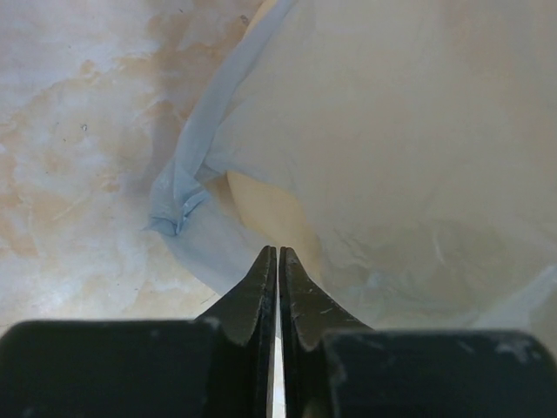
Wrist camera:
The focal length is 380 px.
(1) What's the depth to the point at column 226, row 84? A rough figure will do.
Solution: 19 cm
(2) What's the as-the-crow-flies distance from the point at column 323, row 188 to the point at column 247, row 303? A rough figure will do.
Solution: 11 cm
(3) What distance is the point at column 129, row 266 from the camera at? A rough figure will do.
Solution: 19 cm
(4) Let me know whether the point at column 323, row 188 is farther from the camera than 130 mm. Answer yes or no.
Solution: yes
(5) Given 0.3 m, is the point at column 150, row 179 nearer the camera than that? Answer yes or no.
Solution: yes
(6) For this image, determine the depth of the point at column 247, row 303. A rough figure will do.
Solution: 9 cm
